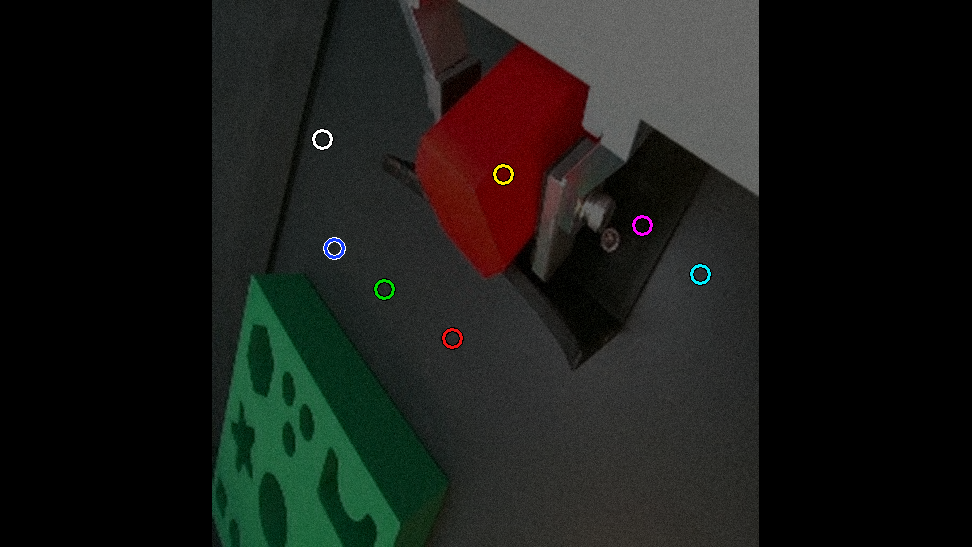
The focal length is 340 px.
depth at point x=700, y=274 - 15.8 centimetres
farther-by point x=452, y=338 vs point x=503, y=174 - 12.9 centimetres
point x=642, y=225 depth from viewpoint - 16.6 centimetres
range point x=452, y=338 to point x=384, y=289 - 7.7 centimetres
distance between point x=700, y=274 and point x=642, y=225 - 3.1 centimetres
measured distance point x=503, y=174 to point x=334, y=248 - 25.4 centimetres
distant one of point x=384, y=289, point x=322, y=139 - Point x=322, y=139
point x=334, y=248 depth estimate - 32.0 centimetres
